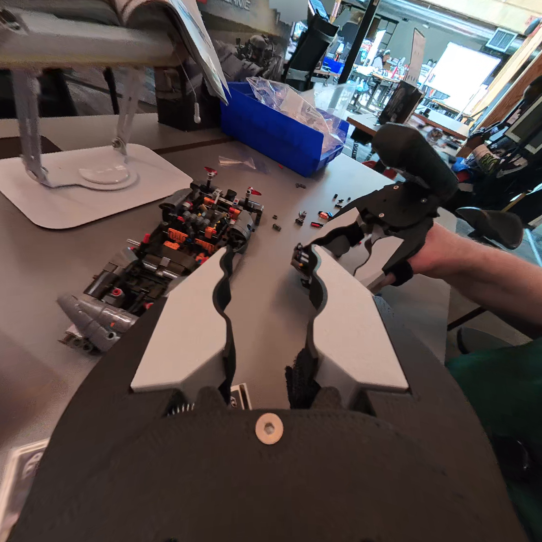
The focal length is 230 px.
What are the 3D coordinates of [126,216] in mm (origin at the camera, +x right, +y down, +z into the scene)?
(-198, -74, 311)

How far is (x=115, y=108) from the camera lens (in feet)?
3.969

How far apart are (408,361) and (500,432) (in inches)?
10.15

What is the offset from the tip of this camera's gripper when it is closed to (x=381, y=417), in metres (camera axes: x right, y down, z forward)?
(0.026, 0.051, -0.097)

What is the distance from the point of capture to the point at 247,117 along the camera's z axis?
1.758ft

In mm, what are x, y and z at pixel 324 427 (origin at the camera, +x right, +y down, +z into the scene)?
(12, 34, 49)

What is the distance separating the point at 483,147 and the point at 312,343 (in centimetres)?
225.7

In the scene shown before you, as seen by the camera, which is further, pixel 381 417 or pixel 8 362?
pixel 8 362

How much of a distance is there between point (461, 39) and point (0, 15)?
22.593 feet

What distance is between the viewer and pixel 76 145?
0.385m

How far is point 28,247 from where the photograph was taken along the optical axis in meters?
0.243

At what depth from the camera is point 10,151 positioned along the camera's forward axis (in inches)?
13.00

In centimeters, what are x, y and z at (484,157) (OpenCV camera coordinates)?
(143.8, -76.2, 152.9)

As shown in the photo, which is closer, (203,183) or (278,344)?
(278,344)

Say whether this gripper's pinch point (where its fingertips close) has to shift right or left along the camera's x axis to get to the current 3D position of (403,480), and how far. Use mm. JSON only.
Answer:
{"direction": "right", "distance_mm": 24}

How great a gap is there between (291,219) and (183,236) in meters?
0.213

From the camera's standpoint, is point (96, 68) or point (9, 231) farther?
point (96, 68)

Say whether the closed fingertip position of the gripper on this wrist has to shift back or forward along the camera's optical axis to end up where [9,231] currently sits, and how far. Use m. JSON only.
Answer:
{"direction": "forward", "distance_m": 0.097}

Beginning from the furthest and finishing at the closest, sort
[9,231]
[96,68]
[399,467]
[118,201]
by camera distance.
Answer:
[96,68]
[118,201]
[9,231]
[399,467]

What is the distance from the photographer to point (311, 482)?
42 millimetres

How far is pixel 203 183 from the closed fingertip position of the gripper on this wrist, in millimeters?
262

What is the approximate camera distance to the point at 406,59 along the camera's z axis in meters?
4.656

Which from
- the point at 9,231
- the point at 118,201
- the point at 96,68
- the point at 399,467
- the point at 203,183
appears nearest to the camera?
the point at 399,467

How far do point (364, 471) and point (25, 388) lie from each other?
0.796 feet

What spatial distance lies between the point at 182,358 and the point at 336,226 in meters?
0.270

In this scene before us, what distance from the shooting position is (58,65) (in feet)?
0.666

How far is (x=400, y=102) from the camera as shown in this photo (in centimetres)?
161.0
